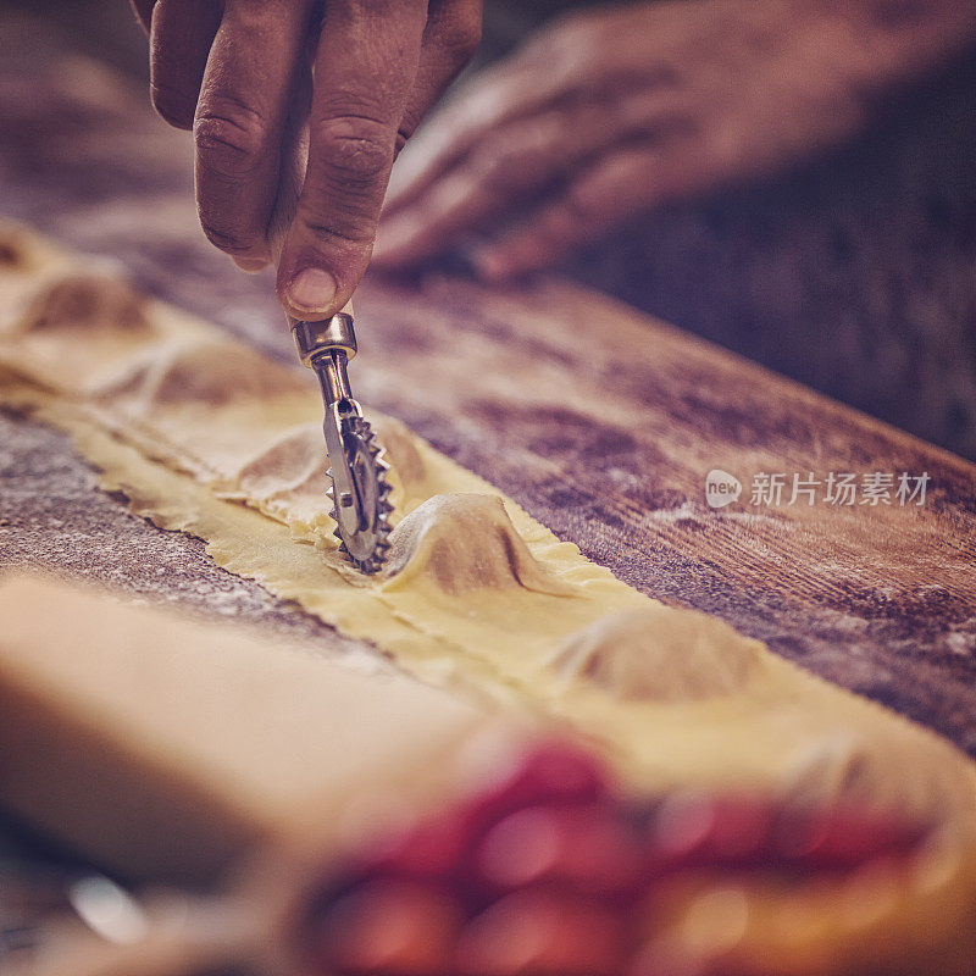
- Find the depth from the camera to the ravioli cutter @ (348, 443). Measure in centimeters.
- The range from the camera to the ravioli cutter @ (348, 443) is 29.4 centimeters.
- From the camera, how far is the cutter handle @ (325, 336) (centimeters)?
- The distance between the lens and the cutter handle @ (325, 336) is 29.7 centimeters.
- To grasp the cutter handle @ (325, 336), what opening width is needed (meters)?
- The cutter handle @ (325, 336) is approximately 0.012 meters in width.
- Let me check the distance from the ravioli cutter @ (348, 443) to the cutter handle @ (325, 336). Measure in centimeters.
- The cutter handle @ (325, 336) lies at a distance from the ravioli cutter @ (348, 443) of about 2.3 centimeters.
